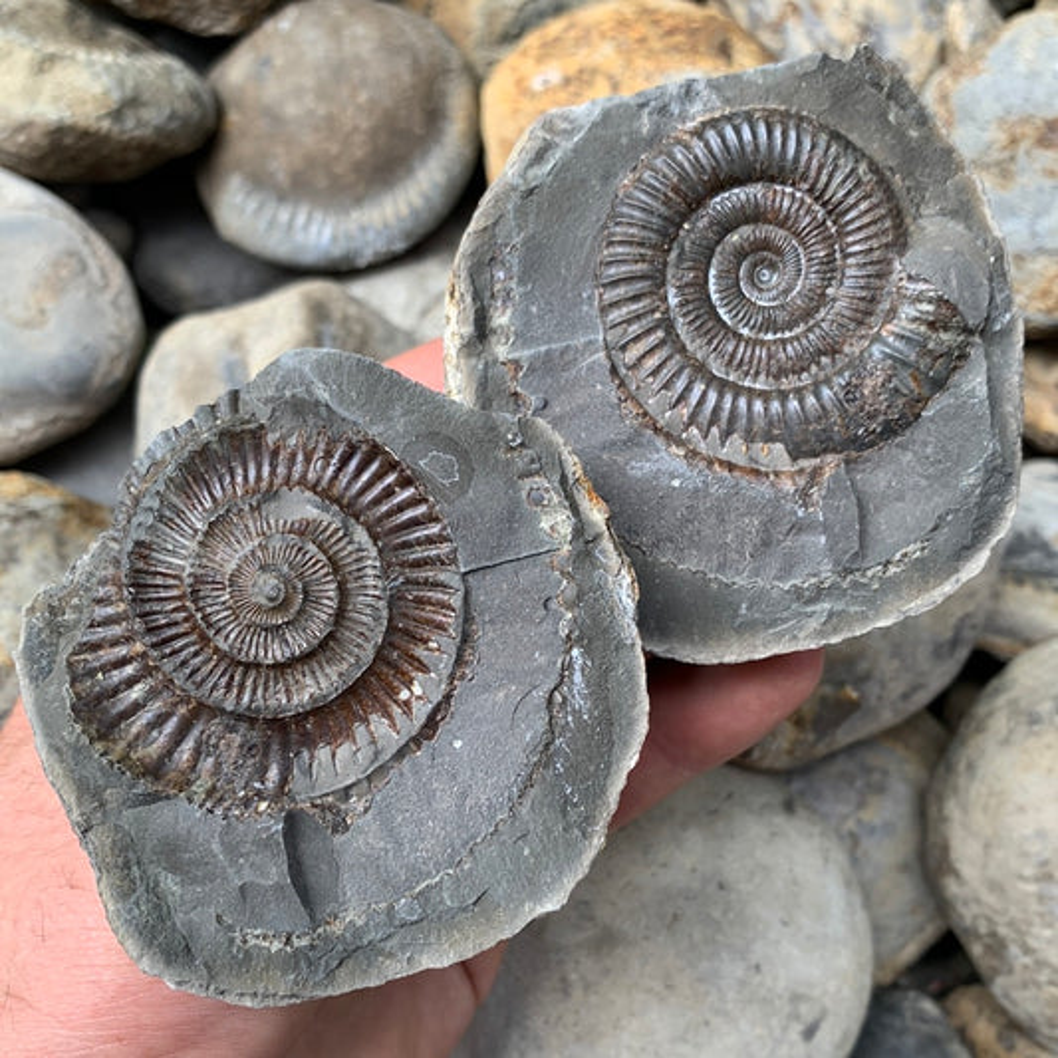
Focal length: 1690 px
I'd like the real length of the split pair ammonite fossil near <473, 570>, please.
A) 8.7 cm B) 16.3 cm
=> B)
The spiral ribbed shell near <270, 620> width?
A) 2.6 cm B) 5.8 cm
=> B)
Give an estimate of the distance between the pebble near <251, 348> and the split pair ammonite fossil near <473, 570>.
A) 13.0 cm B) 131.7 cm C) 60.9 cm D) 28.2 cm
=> A)
